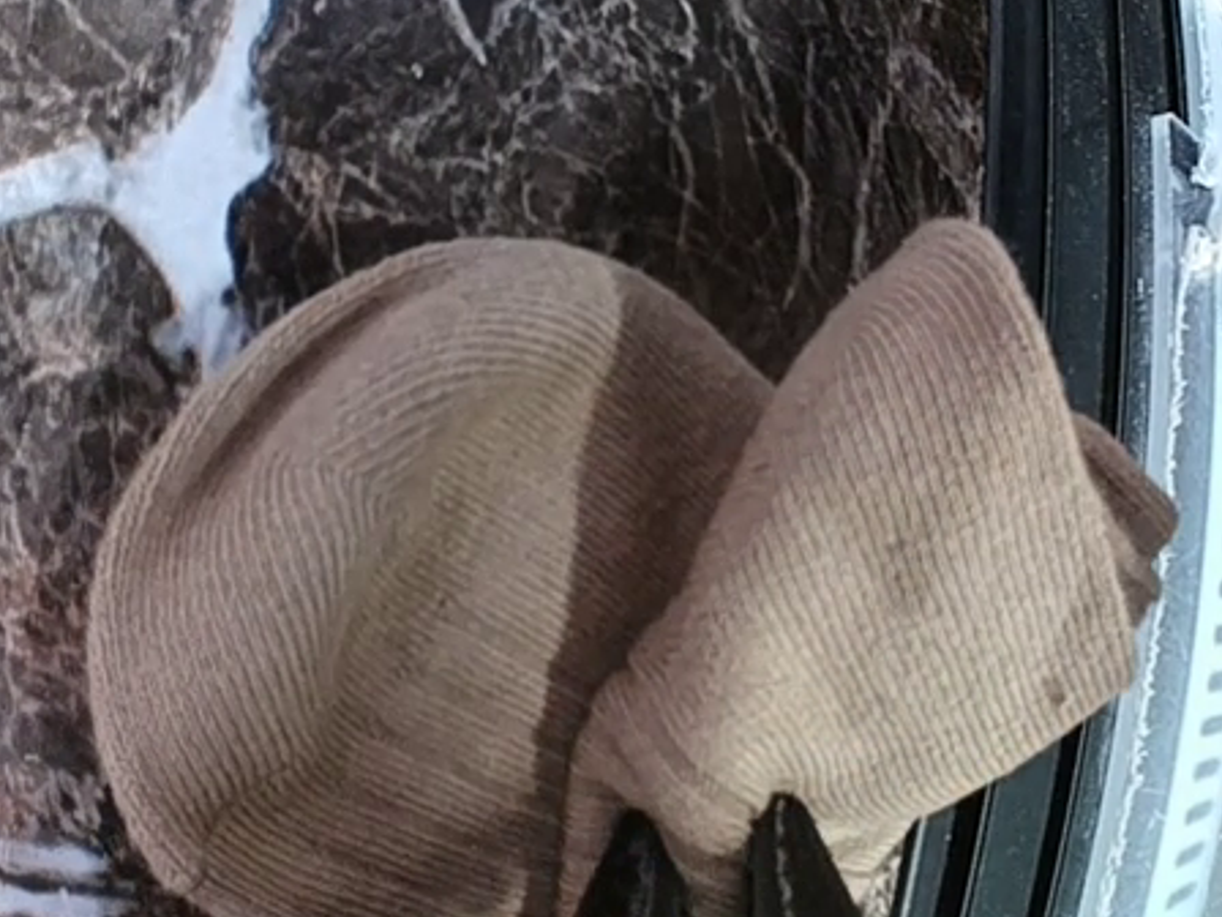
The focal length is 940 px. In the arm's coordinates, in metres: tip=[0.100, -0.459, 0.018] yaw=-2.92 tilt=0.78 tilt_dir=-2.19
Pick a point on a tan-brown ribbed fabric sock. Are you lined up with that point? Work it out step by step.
Tan-brown ribbed fabric sock: at (898, 618)
Where the gripper would land, going straight down: (656, 811)
Gap right in the image ≈ 0.005 m
Gap up in the image ≈ 0.029 m
Image right, in the arm's axes = (cos(yaw), sin(yaw)) = (cos(-2.92), sin(-2.92)) = (-0.976, -0.220)
Image up, in the arm's axes = (-sin(yaw), cos(yaw)) = (0.220, -0.976)
Move = gap right · image right + gap up · image up = 0.005 · (-0.976, -0.220) + 0.029 · (0.220, -0.976) = (0.002, -0.029) m
New position = tip + move = (0.100, -0.459) + (0.002, -0.029) = (0.102, -0.488) m
Distance to move = √(0.002² + (-0.029)²) = 0.029 m
Lined up (within 0.02 m)? 0.029 ≥ 0.02, so no
